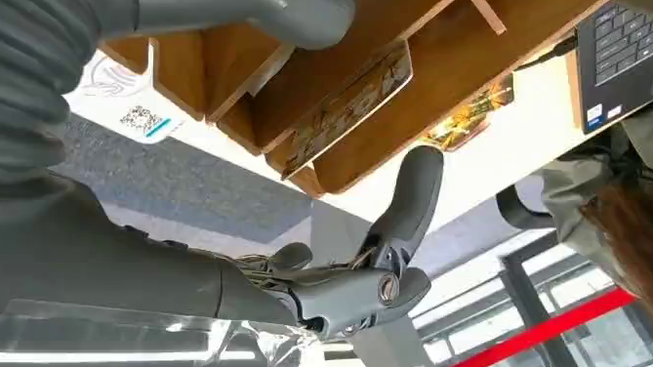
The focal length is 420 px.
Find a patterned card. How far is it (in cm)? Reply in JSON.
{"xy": [343, 112], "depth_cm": 14.5}
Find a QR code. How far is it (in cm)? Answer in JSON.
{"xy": [142, 120], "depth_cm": 26.2}
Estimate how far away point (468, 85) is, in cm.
16.1
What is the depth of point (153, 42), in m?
0.165
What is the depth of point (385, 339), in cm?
117.1
